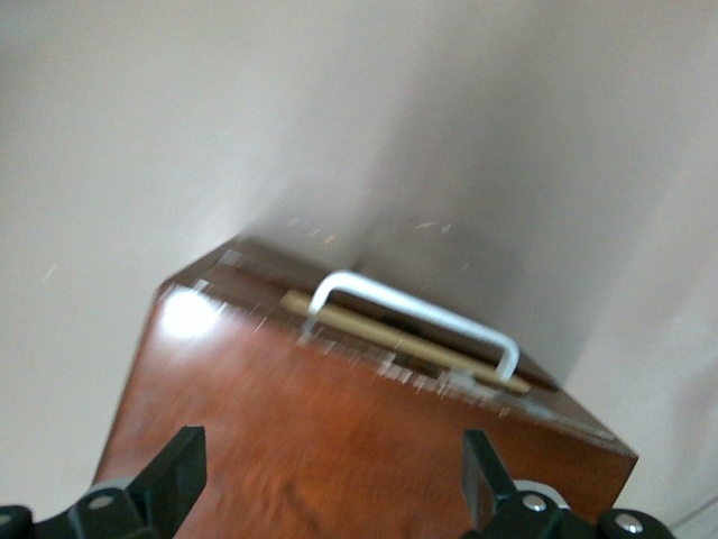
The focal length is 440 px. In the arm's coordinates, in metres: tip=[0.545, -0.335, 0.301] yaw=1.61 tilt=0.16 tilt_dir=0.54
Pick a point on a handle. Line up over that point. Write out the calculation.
Handle: pixel (352, 283)
Going straight down, the gripper lands at: (331, 326)
Offset right in the image: about 0.017 m
Offset up in the image: about 0.020 m
Image right, in the arm's axes = (cos(yaw), sin(yaw)) = (cos(1.61), sin(1.61)) = (-0.039, 0.999)
Image up, in the arm's axes = (-sin(yaw), cos(yaw)) = (-0.999, -0.039)
Move = offset right * image right + offset up * image up = 0.017 * (-0.039, 0.999) + 0.020 * (-0.999, -0.039) = (-0.021, 0.016) m
Target = tip + move = (0.545, -0.335) + (-0.021, 0.016) = (0.524, -0.319) m
Length of the move = sqrt((-0.021)^2 + 0.016^2) = 0.026 m
Lined up to begin with (within 0.02 m)? 0.026 >= 0.02, so no
